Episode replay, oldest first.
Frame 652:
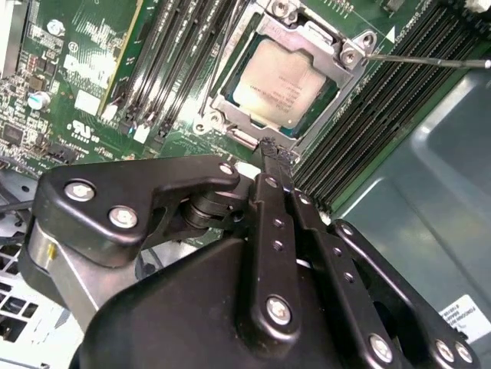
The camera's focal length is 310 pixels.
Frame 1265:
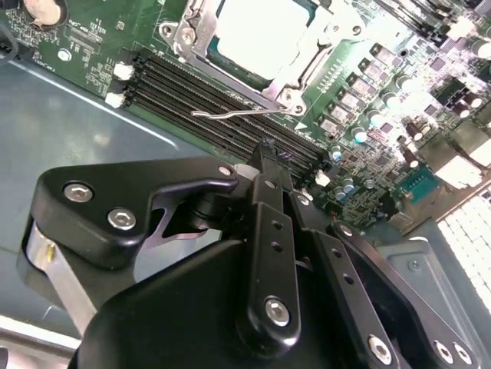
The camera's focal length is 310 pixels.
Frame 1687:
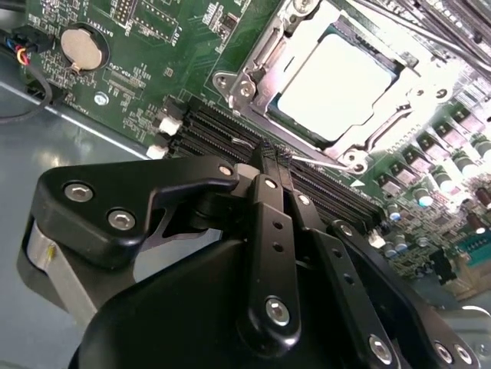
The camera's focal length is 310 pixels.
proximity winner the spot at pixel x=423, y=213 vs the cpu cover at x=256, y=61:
cpu cover at x=256, y=61
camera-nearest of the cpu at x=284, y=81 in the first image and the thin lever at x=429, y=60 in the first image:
thin lever
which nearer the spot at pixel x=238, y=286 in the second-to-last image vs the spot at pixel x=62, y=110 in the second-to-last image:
spot at pixel x=238, y=286 in the second-to-last image
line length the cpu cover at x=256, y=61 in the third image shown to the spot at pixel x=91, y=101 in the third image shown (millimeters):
98
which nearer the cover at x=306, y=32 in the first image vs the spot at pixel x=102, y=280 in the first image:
spot at pixel x=102, y=280 in the first image
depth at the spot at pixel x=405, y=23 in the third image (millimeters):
130
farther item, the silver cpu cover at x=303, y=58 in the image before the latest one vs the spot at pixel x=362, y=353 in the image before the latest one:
silver cpu cover at x=303, y=58 in the image before the latest one
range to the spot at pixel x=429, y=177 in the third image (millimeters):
180
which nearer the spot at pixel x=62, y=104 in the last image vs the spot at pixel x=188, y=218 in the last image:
spot at pixel x=188, y=218 in the last image
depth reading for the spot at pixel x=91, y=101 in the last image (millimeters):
172
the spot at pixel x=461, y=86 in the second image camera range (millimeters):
180
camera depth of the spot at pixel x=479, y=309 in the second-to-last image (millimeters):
159
